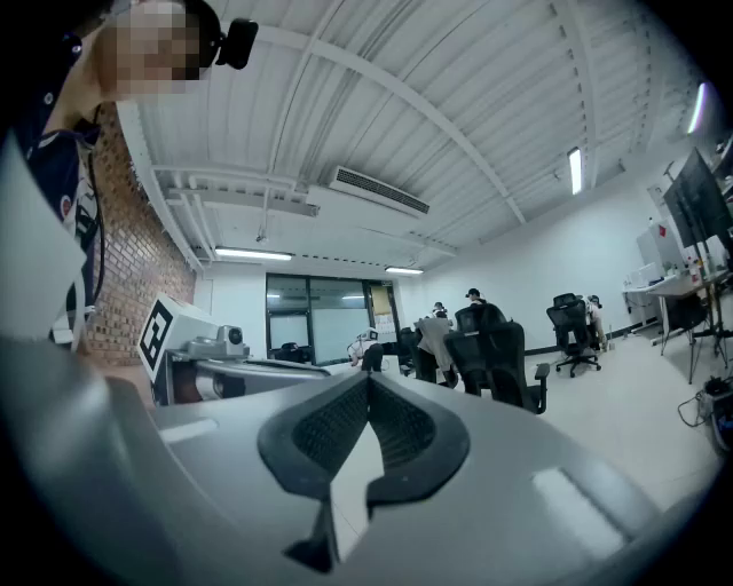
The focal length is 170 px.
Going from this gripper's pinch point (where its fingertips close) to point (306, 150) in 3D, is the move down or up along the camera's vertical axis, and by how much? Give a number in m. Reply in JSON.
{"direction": "up", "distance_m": 1.459}

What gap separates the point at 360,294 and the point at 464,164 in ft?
11.93

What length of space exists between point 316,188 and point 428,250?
3174mm

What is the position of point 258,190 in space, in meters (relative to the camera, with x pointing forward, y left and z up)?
(1.761, 1.377, 1.220)

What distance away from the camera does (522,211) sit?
2.68m

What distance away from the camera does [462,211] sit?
2.71 metres

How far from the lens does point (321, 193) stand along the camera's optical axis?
1667 mm

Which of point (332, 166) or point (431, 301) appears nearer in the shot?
point (332, 166)

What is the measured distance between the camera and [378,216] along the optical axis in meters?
2.20

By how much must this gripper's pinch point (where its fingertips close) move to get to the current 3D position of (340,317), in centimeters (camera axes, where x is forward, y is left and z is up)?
(398.8, 68.3, -64.0)

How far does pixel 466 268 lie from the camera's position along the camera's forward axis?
4.00m

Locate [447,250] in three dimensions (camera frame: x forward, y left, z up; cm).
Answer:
(391.9, -187.4, 93.7)

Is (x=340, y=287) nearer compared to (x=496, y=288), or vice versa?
(x=496, y=288)

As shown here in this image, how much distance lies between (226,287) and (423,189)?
372.8cm

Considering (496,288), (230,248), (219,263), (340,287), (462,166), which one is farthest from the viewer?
(340,287)

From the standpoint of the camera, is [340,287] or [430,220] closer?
[430,220]

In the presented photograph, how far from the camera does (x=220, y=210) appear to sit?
1.82 meters

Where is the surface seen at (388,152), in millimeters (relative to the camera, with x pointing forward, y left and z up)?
(1587, -210, 1476)

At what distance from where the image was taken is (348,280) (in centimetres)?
453.6

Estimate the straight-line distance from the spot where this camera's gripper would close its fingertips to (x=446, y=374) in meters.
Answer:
1.76

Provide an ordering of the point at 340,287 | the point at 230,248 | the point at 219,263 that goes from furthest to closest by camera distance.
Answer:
1. the point at 340,287
2. the point at 219,263
3. the point at 230,248

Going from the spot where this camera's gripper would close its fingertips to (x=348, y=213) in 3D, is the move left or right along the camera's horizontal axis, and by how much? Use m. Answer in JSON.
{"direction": "left", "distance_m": 0.252}

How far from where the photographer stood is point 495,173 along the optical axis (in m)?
1.84

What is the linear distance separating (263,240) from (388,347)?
3667 mm

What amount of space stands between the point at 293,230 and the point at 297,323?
1.95 m

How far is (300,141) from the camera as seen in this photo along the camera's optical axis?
131.0cm

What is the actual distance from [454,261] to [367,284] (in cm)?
241.9
